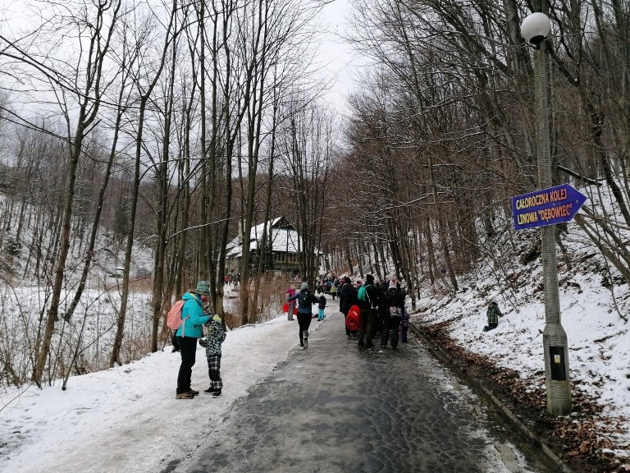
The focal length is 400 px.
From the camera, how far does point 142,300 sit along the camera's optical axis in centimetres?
2399

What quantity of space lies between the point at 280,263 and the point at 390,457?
189 feet

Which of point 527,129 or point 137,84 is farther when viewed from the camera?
point 137,84

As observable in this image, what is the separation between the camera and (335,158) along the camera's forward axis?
1259 inches

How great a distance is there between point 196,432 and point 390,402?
288 cm

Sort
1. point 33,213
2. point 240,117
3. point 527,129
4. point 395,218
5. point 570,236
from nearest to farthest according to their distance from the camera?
point 527,129 → point 570,236 → point 240,117 → point 395,218 → point 33,213

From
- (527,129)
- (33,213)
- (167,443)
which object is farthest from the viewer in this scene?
(33,213)

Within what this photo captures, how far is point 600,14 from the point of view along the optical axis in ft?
25.8

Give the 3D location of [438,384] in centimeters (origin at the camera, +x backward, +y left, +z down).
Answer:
(-733, -228, 274)

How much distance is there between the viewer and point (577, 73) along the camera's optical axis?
8252 mm

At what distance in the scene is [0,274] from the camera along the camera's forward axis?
20.9 feet

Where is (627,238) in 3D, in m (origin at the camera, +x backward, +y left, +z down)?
(-8.73, -6.92, 0.04)

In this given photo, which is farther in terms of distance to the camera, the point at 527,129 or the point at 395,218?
the point at 395,218

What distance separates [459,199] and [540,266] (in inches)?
153

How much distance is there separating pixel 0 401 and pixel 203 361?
384cm

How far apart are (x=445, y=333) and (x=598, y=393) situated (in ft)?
25.3

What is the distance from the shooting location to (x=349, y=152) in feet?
92.6

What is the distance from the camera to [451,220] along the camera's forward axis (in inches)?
563

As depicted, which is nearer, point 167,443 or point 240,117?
point 167,443

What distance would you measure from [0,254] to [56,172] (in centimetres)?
4248

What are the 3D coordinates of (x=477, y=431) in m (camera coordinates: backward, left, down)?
(-5.04, -2.06, 2.47)

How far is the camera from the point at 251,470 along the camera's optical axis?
3973 mm

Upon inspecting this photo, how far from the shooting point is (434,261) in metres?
20.3
